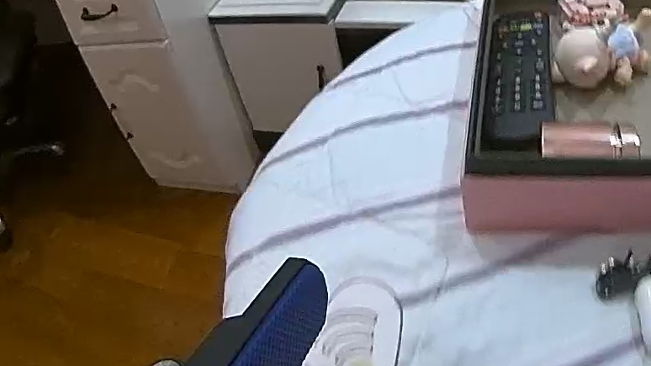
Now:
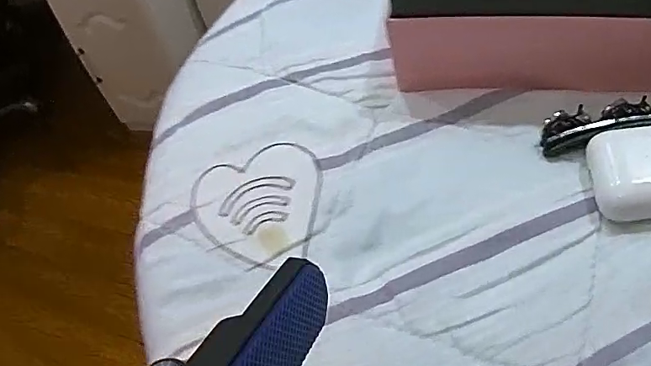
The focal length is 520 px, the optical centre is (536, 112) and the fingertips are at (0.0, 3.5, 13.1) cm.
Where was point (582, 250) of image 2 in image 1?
out of view
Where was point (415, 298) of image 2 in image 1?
out of view
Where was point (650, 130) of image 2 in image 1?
out of view
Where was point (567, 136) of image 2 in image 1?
[618, 281]
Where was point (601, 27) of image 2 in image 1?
[650, 186]
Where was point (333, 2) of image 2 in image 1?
[397, 133]
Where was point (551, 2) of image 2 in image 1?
[608, 168]
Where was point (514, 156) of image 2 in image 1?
[572, 298]
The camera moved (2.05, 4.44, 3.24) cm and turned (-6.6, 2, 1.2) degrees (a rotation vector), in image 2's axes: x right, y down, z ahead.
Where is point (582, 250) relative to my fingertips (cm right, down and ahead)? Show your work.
Match in image 1: out of view, so can't triangulate
Depth: about 20.0 cm
Right of the camera = (x - centre x) * depth / focal length = (582 - 536) * 20.0 / 520 = 1.8 cm
Down from the camera = (y - centre y) * depth / focal length = (250 - 112) * 20.0 / 520 = 5.3 cm
From the fingertips = (right, down, depth) - fingertips = (1.8, 5.3, 20.0) - (0.0, 3.5, 13.1) = (1.8, 1.8, 6.9) cm
If I closed now, would that point be between the fingertips? no
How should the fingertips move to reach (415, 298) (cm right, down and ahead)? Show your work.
Match in image 1: out of view, so can't triangulate
Depth: about 18.0 cm
Right of the camera: about -4.5 cm
Down from the camera: about 6.9 cm
From the fingertips = (right, down, depth) - fingertips = (-4.5, 6.9, 18.0) - (0.0, 3.5, 13.1) = (-4.5, 3.4, 4.9) cm
If I closed now, would that point be between the fingertips? no
